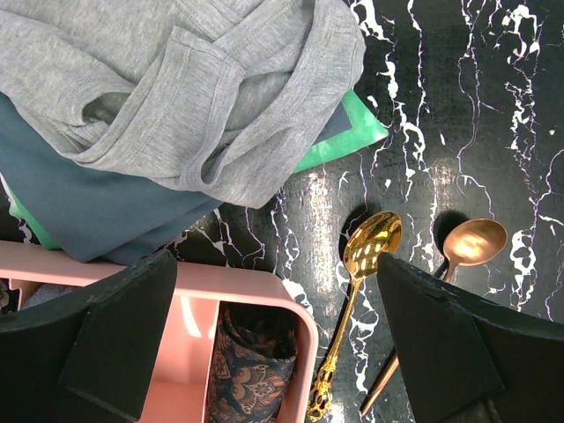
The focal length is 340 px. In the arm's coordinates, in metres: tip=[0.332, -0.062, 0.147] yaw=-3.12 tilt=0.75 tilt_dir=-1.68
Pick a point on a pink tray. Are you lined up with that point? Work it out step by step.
Pink tray: at (177, 389)
Where the gripper would land if it went straight down: (261, 217)
Offset right in the image ≈ -0.071 m
Offset up in the image ≈ -0.145 m
Image right, in the arm's axes = (cos(yaw), sin(yaw)) = (cos(-3.12), sin(-3.12)) = (-1.000, -0.022)
Image up, in the arm's axes = (-sin(yaw), cos(yaw)) = (0.022, -1.000)
Move = offset right × image right + offset up × image up = -0.071 × (-1.000, -0.022) + (-0.145) × (0.022, -1.000) = (0.068, 0.147) m
New position = tip + move = (0.332, -0.062) + (0.068, 0.147) = (0.400, 0.085) m
Distance to move = √(0.068² + 0.147²) = 0.162 m
Lined up (within 0.02 m)? 0.162 ≥ 0.02, so no
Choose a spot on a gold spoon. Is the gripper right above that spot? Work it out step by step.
Gold spoon: at (379, 233)
Where the gripper would land if it went straight down: (261, 217)
Offset right in the image ≈ 0.088 m
Offset up in the image ≈ -0.009 m
Image right, in the arm's axes = (cos(yaw), sin(yaw)) = (cos(-3.12), sin(-3.12)) = (-1.000, -0.022)
Image up, in the arm's axes = (-sin(yaw), cos(yaw)) = (0.022, -1.000)
Move = offset right × image right + offset up × image up = 0.088 × (-1.000, -0.022) + (-0.009) × (0.022, -1.000) = (-0.088, 0.007) m
New position = tip + move = (0.332, -0.062) + (-0.088, 0.007) = (0.244, -0.055) m
Distance to move = √((-0.088)² + 0.007²) = 0.088 m
Lined up (within 0.02 m)? 0.088 ≥ 0.02, so no
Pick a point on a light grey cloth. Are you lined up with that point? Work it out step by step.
Light grey cloth: at (206, 96)
Where the gripper would land if it went straight down: (261, 217)
Offset right in the image ≈ -0.037 m
Offset up in the image ≈ 0.084 m
Image right, in the arm's axes = (cos(yaw), sin(yaw)) = (cos(-3.12), sin(-3.12)) = (-1.000, -0.022)
Image up, in the arm's axes = (-sin(yaw), cos(yaw)) = (0.022, -1.000)
Move = offset right × image right + offset up × image up = -0.037 × (-1.000, -0.022) + 0.084 × (0.022, -1.000) = (0.039, -0.083) m
New position = tip + move = (0.332, -0.062) + (0.039, -0.083) = (0.371, -0.145) m
Distance to move = √(0.039² + (-0.083)²) = 0.092 m
Lined up (within 0.02 m)? 0.092 ≥ 0.02, so no
